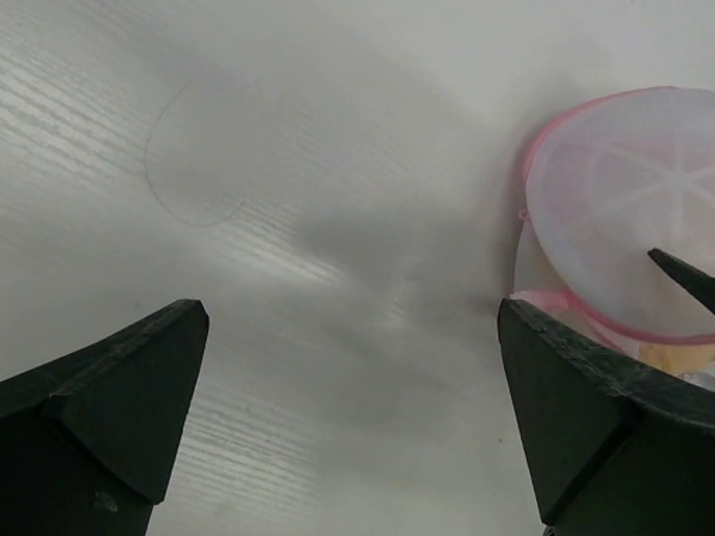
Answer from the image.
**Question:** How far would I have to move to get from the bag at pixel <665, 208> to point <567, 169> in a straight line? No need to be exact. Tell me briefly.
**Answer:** ~6 cm

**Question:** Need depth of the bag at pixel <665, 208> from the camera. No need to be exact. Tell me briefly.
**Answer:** I'd say 28 cm.

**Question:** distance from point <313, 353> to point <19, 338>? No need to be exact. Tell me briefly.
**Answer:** It comes to 13 cm.

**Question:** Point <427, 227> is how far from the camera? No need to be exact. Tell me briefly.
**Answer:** Approximately 31 cm.

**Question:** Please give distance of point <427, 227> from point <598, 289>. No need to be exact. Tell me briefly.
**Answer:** approx 9 cm

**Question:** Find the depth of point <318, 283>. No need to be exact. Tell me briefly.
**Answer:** I'd say 28 cm.

